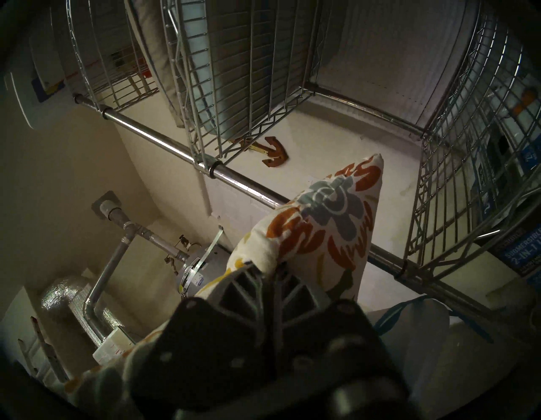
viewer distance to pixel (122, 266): 2.404 meters
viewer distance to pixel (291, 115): 0.782 meters
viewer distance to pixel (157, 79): 0.335 meters
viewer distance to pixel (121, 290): 2.253 meters
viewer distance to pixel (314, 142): 0.811 meters
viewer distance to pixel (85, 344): 1.751 meters
